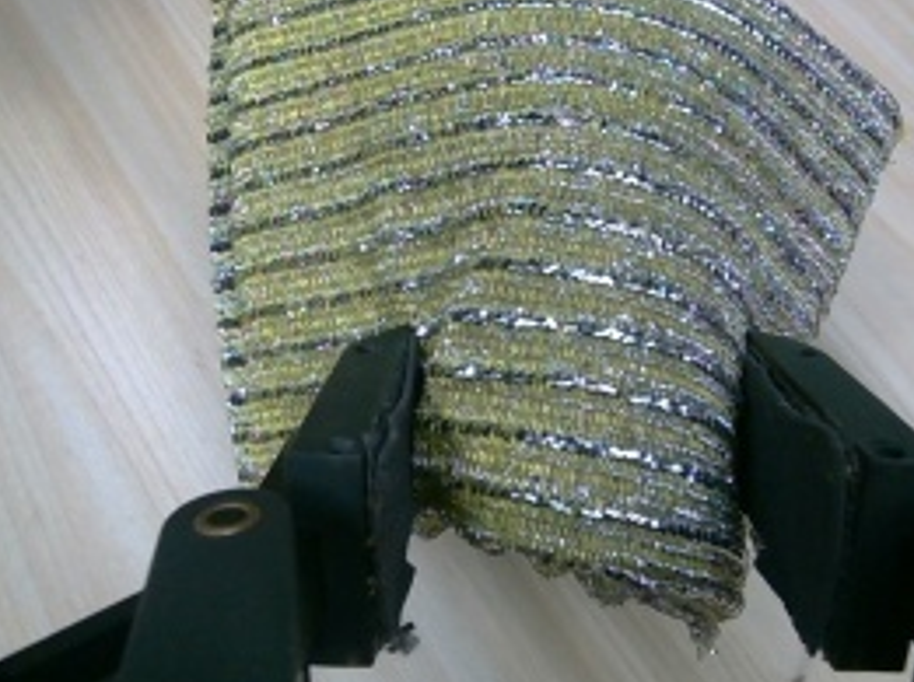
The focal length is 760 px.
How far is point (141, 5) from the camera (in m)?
0.208
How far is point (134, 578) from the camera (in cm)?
16.5
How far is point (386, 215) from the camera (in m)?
0.101
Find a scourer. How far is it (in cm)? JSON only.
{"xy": [541, 253], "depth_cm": 9.0}
